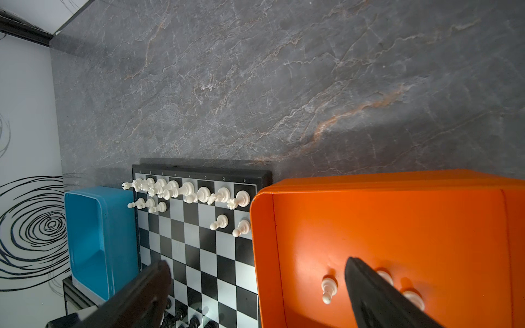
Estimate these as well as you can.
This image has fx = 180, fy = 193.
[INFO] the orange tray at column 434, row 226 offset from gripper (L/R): right by 14.8 cm
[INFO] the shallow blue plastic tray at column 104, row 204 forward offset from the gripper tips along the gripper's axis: 20.2 cm
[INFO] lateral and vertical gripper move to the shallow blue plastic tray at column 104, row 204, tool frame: left by 26.6 cm; down by 12.0 cm
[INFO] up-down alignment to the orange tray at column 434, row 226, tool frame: down by 2.3 cm
